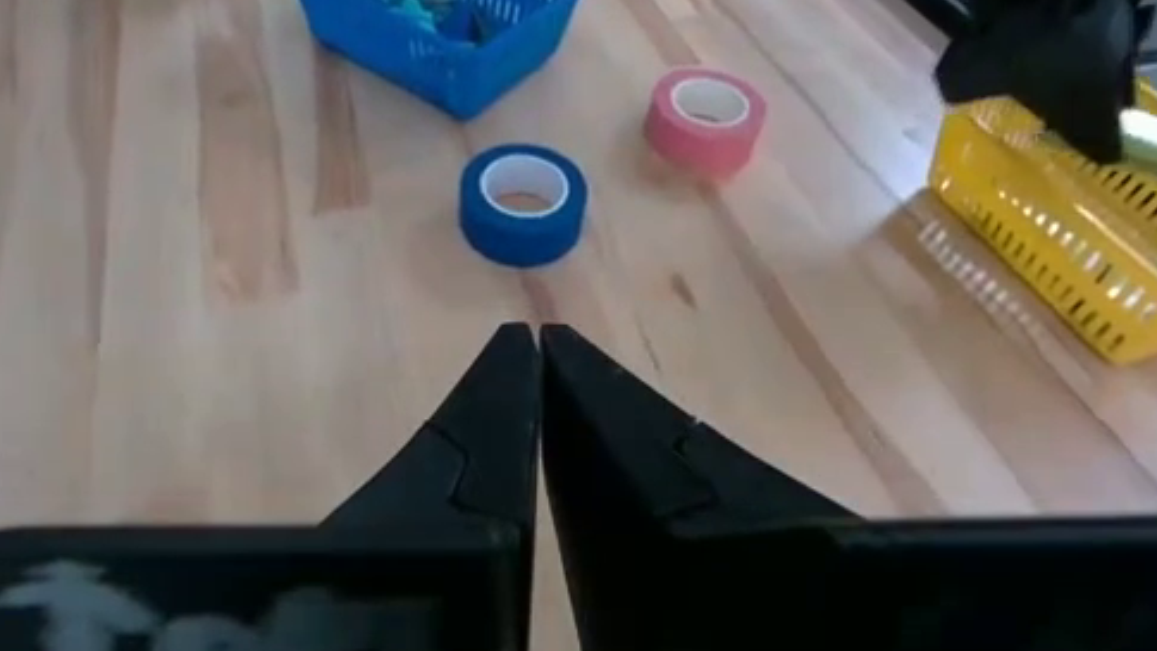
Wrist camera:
- The red roll @ (707, 110) width, in millimetres? Return JSON.
- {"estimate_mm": 59}
- Planning a pinch grasp: is the blue tape roll @ (521, 237) narrower than the 30 millimetres finger gap? Return JSON.
- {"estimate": false}
- Tell me how far into the scene the blue tape roll @ (521, 237) sits, measured from the camera. I need it in millimetres. Return JSON.
- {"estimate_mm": 357}
- Length of the straight line joining the blue tape roll @ (521, 237) and the red roll @ (707, 110), in millimetres? Return JSON.
- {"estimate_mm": 157}
- The red roll @ (707, 110) — depth, in millimetres? Return JSON.
- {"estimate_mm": 443}
